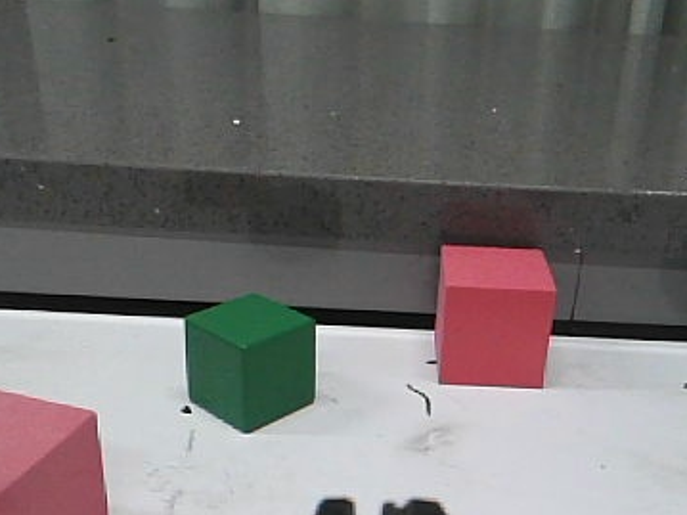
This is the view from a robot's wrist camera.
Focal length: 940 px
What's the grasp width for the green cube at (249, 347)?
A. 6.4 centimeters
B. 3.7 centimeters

A

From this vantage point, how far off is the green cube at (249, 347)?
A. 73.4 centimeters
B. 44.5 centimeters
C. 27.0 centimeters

B

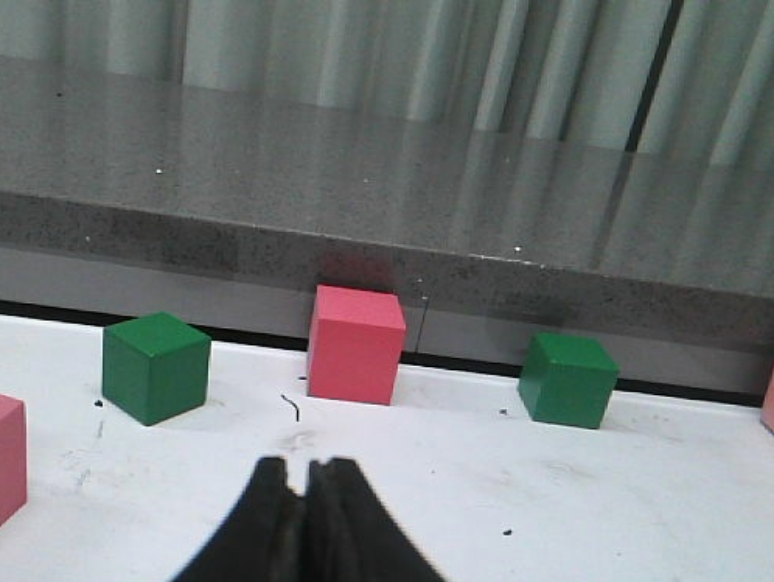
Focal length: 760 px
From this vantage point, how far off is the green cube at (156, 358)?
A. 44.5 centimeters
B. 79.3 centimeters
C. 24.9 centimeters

A

